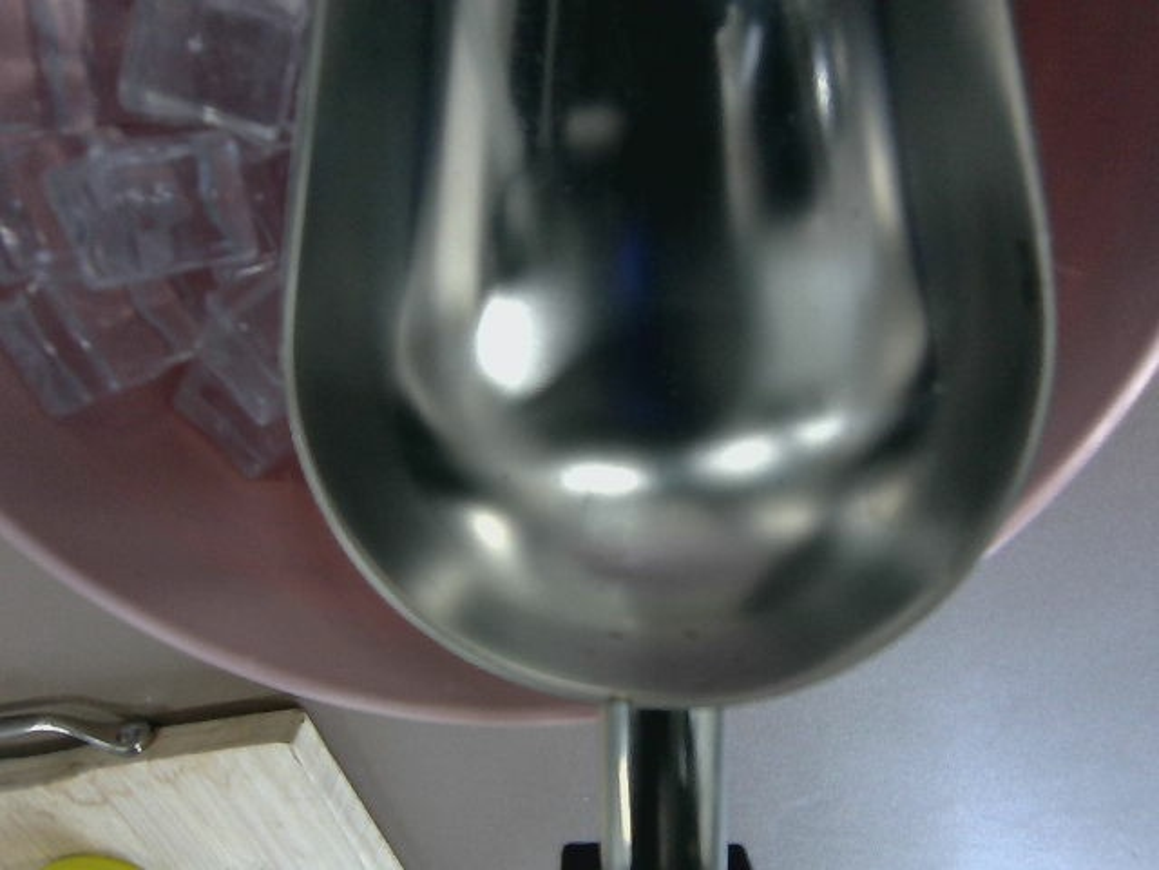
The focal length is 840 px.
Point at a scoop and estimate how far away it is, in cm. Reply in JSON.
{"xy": [670, 325], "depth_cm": 12.3}
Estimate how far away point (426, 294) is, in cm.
13.0
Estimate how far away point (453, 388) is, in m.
0.129
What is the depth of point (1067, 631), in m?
0.277
